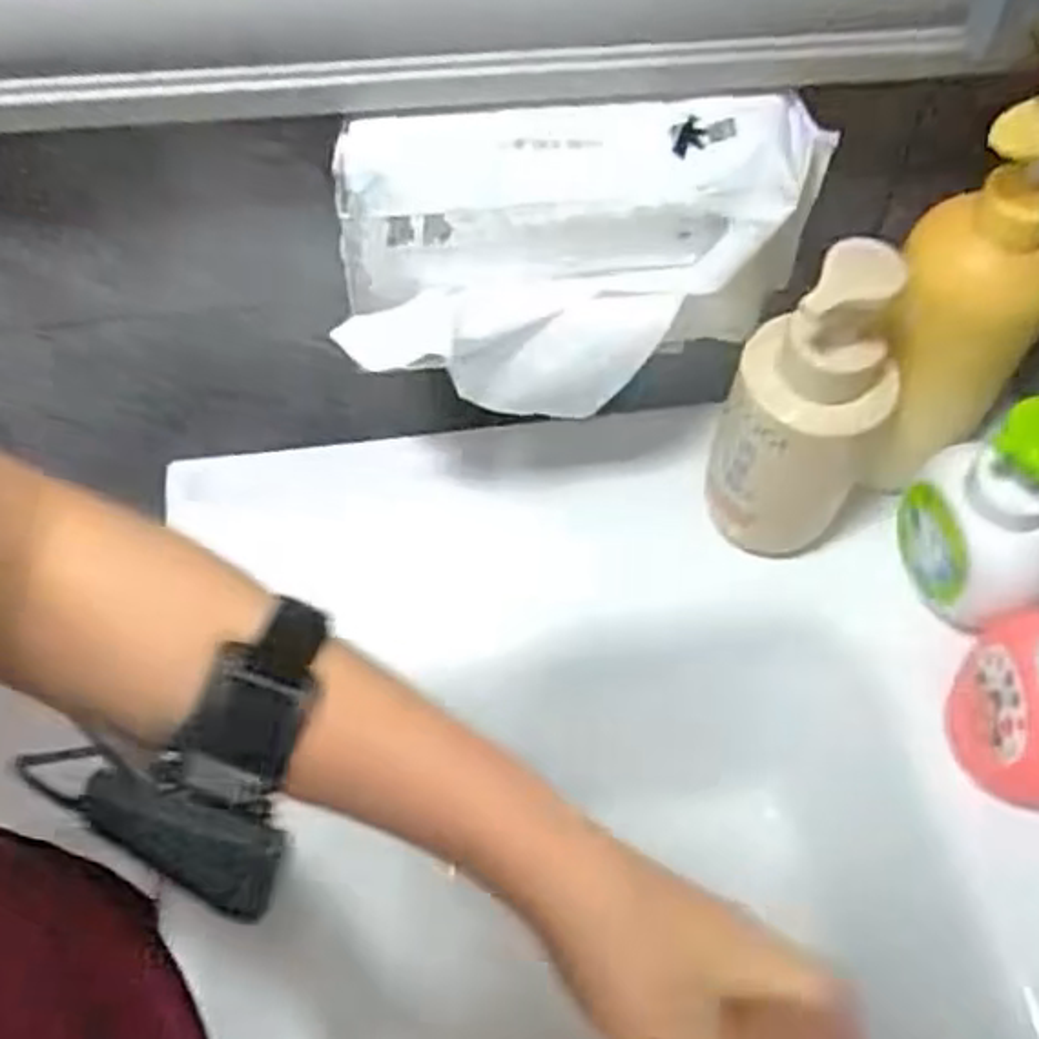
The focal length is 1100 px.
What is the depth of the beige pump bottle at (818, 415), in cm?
55.7
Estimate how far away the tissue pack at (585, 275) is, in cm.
52.3
